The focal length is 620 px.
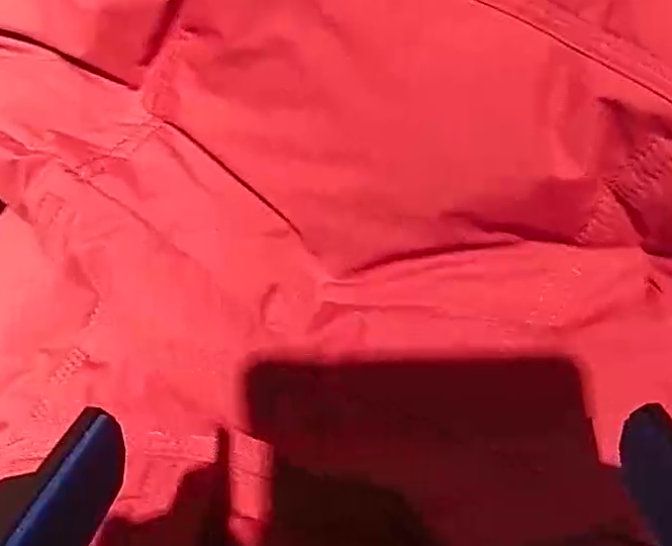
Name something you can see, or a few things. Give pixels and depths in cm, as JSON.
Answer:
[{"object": "red padded jacket", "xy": [291, 104], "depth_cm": 18.3}]

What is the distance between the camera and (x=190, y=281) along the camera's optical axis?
20.4cm

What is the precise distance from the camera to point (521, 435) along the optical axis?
17.7 cm

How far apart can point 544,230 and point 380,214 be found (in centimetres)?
5.0

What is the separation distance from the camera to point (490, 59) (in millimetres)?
159

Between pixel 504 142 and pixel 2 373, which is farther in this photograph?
pixel 2 373

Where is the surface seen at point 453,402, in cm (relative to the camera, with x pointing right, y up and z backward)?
(3.5, -4.0, -18.4)

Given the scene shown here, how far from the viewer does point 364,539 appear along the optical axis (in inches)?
7.23

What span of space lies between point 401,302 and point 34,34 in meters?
0.17

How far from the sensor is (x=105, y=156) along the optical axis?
20.7 centimetres

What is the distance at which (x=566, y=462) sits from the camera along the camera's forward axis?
0.565 ft

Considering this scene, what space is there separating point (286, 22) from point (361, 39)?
25 mm

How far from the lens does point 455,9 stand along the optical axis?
0.16 metres

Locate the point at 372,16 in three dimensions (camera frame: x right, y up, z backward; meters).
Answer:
(0.010, 0.072, -0.164)

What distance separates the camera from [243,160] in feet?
0.65

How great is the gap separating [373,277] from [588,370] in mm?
74

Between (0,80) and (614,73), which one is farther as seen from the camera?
(0,80)
